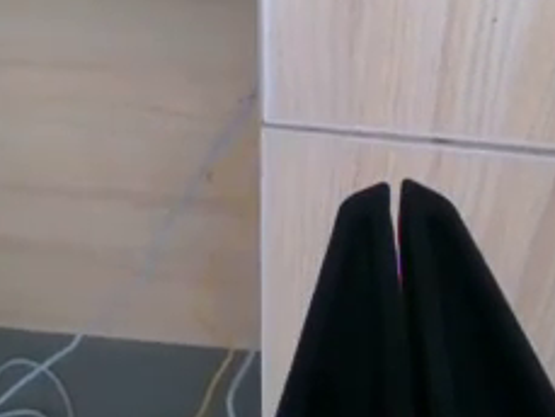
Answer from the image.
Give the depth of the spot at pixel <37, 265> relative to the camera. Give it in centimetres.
123.9 cm
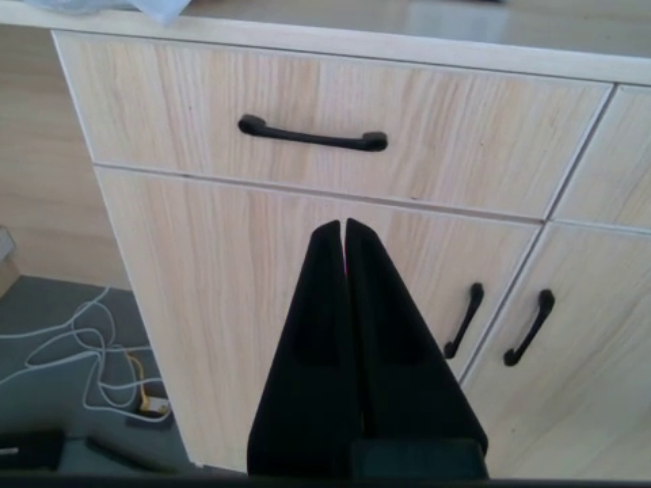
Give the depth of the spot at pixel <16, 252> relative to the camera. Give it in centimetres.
127.5 cm
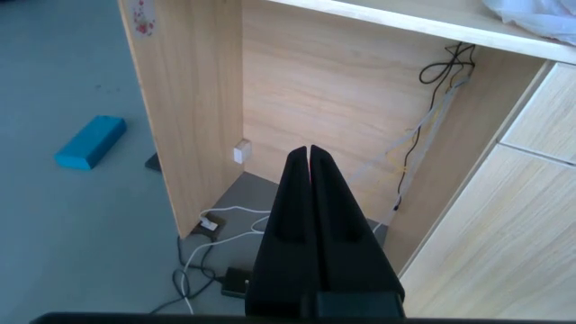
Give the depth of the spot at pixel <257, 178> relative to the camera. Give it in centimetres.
143.1 cm
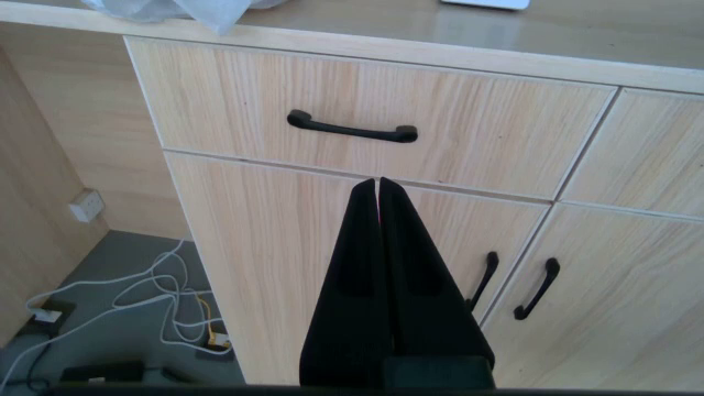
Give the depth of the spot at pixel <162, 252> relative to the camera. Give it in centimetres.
126.5 cm
